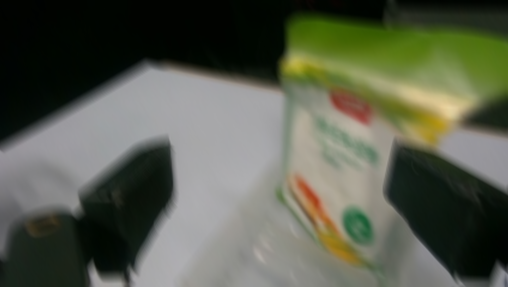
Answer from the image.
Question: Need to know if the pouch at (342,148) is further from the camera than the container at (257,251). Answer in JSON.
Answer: {"result": false}

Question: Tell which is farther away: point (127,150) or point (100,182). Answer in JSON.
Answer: {"result": "point (127,150)"}

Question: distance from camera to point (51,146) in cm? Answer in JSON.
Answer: {"result_cm": 48.5}

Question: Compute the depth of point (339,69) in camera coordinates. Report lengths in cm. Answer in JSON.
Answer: {"result_cm": 19.4}

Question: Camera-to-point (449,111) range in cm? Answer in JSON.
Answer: {"result_cm": 14.4}

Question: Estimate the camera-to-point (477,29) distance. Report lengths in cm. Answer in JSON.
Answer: {"result_cm": 126.8}

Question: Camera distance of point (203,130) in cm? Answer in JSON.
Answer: {"result_cm": 45.0}

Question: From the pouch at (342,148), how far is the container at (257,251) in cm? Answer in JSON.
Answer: {"result_cm": 14.6}

